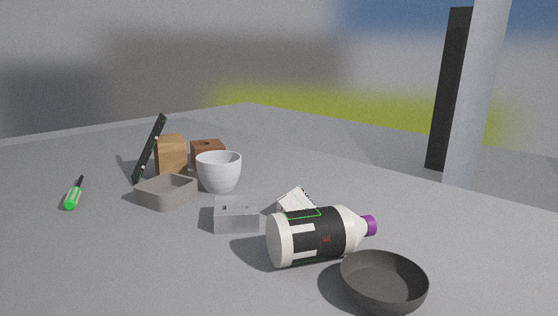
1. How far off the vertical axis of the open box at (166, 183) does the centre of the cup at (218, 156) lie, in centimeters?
10.4
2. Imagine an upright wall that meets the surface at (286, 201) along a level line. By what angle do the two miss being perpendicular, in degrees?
41
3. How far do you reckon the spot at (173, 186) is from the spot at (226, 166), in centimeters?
12.2
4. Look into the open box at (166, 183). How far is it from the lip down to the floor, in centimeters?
2.4
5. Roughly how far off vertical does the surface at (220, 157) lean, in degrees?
3
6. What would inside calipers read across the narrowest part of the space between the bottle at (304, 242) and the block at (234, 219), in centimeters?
4.9
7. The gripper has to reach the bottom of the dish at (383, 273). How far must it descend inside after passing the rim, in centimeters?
2.3
